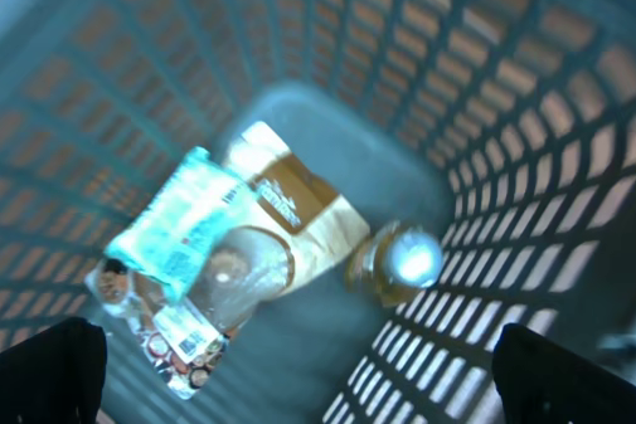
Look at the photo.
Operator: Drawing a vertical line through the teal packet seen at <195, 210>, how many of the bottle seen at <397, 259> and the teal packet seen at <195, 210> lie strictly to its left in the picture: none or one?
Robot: None.
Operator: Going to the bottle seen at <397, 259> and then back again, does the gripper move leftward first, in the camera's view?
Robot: No.
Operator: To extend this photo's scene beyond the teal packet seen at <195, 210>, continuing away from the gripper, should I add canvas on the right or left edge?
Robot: Left.
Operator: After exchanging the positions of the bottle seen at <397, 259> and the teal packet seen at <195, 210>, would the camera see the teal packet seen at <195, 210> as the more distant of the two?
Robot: No.
